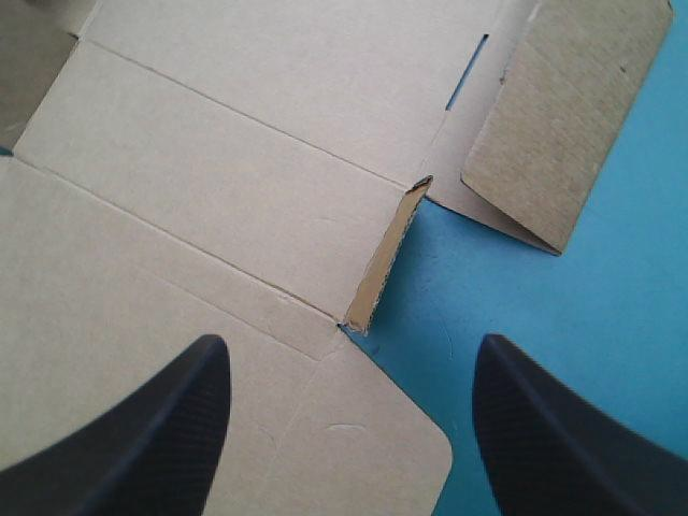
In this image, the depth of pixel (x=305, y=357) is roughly 34.3 cm.
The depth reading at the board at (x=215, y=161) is 37.6 cm.
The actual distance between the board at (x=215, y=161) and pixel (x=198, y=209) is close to 3.6 cm.
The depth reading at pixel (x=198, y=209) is 37.1 cm.
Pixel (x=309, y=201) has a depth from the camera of 36.0 cm.
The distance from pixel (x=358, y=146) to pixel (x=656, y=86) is 19.3 cm.
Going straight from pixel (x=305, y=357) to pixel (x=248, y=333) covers 4.1 cm.
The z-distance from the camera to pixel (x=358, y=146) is 36.2 cm.
